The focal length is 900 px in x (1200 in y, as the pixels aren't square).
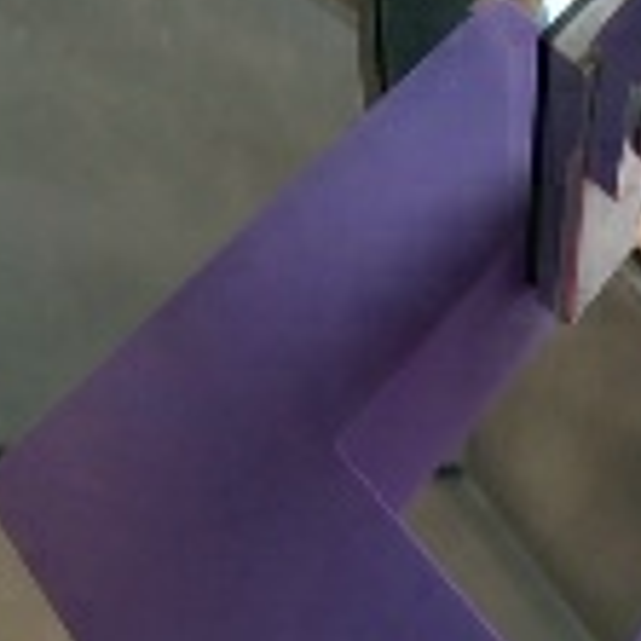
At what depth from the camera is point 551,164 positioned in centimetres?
15.2

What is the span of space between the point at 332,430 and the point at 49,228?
0.25 m

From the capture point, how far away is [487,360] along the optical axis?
0.17 m

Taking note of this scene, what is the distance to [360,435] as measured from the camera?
0.15 meters

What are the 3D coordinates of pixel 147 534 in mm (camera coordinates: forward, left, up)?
(143, 26, -25)

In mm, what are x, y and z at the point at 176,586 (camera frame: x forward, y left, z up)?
(139, 21, -30)

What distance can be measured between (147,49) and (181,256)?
73 mm

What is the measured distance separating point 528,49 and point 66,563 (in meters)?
0.12

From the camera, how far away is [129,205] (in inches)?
16.09

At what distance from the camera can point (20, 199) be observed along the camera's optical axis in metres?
0.37

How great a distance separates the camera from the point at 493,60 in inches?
7.31

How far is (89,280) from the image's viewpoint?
387mm

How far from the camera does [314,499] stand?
5.63 inches

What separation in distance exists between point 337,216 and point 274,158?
1.065ft

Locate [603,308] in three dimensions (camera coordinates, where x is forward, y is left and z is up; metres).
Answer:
(0.588, -0.191, 0.006)

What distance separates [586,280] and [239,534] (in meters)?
0.07

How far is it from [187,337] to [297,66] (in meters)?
0.37

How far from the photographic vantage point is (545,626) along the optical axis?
1.712 ft
